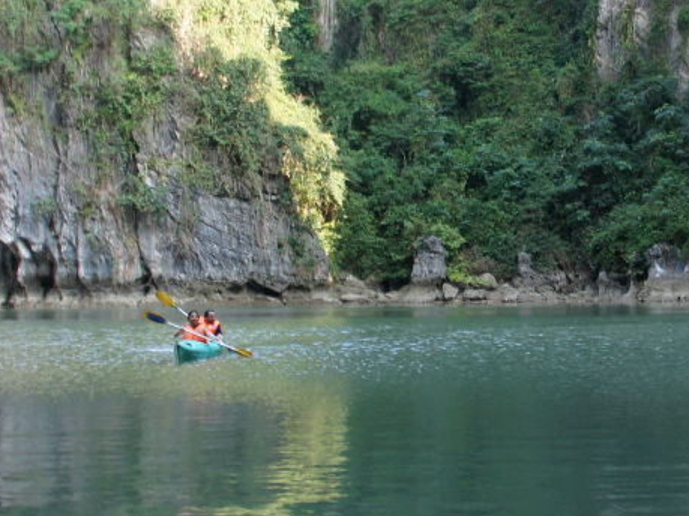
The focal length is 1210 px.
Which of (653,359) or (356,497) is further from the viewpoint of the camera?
(653,359)

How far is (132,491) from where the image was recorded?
10265mm

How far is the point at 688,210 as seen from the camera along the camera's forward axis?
41.6 meters

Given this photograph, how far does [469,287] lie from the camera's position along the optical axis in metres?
44.4

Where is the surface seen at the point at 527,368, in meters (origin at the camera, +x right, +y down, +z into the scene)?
(2.88, 1.73, 18.79)

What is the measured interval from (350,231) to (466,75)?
10604 mm

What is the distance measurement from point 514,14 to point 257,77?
592 inches

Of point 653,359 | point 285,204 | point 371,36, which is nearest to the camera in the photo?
point 653,359

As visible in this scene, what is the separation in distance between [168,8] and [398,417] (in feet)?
109

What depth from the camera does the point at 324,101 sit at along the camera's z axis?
52044mm

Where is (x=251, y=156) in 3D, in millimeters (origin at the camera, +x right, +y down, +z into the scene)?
(-3266, -3670, 44406)

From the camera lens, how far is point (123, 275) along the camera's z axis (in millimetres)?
43759

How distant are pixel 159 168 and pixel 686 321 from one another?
21.6m

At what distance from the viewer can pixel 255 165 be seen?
1755 inches

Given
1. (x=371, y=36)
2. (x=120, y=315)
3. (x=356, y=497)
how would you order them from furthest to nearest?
(x=371, y=36)
(x=120, y=315)
(x=356, y=497)

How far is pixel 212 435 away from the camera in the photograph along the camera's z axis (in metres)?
13.1

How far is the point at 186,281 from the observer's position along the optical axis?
44.1 metres

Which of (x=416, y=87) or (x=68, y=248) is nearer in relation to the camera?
(x=68, y=248)

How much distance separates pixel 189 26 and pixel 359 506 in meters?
37.7

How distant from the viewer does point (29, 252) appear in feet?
144

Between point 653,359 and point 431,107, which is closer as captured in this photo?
point 653,359

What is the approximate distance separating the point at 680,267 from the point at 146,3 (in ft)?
69.6

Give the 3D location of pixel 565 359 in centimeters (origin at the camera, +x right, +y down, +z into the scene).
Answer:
(369, 170, 1997)
